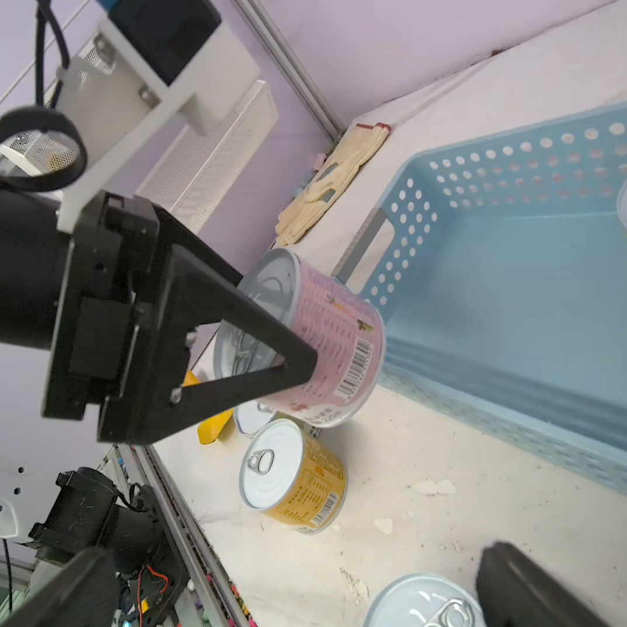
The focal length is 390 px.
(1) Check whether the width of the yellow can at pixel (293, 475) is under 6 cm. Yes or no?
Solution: no
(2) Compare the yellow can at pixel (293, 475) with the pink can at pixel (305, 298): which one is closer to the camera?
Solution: the pink can
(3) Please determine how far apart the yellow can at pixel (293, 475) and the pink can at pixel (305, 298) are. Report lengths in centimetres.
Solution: 17.6 cm
